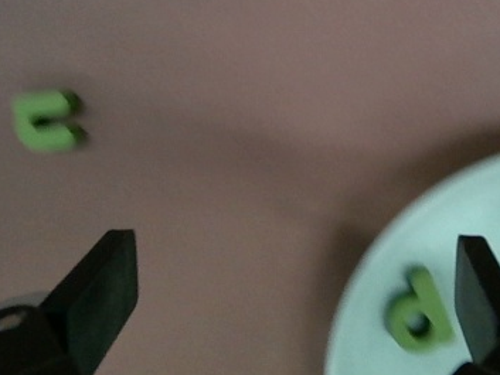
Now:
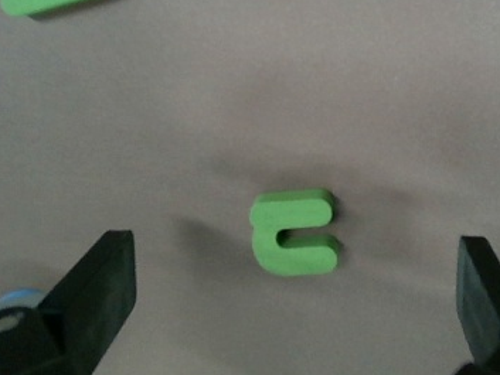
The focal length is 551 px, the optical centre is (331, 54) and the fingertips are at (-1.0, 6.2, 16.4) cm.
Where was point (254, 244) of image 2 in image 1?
[16, 129]
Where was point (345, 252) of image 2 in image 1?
[85, 136]
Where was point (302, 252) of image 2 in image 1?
[51, 135]
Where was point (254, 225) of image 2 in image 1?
[14, 115]
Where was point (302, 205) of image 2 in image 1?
[47, 101]
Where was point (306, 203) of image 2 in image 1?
[50, 98]
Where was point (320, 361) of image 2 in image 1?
[72, 218]
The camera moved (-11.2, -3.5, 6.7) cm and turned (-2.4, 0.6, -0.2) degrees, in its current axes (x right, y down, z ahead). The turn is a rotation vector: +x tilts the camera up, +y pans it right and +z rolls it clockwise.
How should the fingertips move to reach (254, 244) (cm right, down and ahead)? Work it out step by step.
Same point in image 1: (16, 129)
Lens distortion: small
Without the rotation = (16, 129) rotated by (2.4, -0.6, 0.2) degrees = (10, 105)
Disparity in x = 10 − 254 = -244 px
Pixels from centre = 10 − 331 = -321 px
Depth = (focal length × move right − pixels from centre × move ahead) ÷ disparity = (551 × (-11.2) − (-321) × 6.7) ÷ (-244) = (-6171.2 − (-2150.7)) ÷ (-244) = -4020.5 ÷ (-244) = 16.5 cm
Right of the camera = (x − centre x) × depth ÷ focal length = (254 − 331) × 16.5 ÷ 551 = -2.3 cm
Down from the camera = (y − centre y) × depth ÷ focal length = (244 − 54) × 16.5 ÷ 551 = 5.7 cm
Offset = (right, down, depth) − fingertips = (-2.3, 5.7, 16.5) − (-1.0, 6.2, 16.4) = (-1.3, -0.5, 0.1) cm
If I closed now, would that point be between the fingertips? yes
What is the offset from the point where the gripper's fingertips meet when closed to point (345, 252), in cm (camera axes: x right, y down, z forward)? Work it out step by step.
Same point in image 1: (85, 136)
Lens distortion: small
Without the rotation = (85, 136) rotated by (2.4, -0.6, 0.2) degrees = (79, 112)
Disparity in x = 79 − 345 = -266 px
Pixels from centre = 79 − 331 = -252 px
Depth = (focal length × move right − pixels from centre × move ahead) ÷ disparity = (551 × (-11.2) − (-252) × 6.7) ÷ (-266) = (-6171.2 − (-1688.4)) ÷ (-266) = -4482.8 ÷ (-266) = 16.9 cm
Right of the camera = (x − centre x) × depth ÷ focal length = (345 − 331) × 16.9 ÷ 551 = 0.4 cm
Down from the camera = (y − centre y) × depth ÷ focal length = (252 − 54) × 16.9 ÷ 551 = 6.1 cm
Offset = (right, down, depth) − fingertips = (0.4, 6.1, 16.9) − (-1.0, 6.2, 16.4) = (1.4, -0.1, 0.5) cm
If I closed now, would that point be between the fingertips? yes
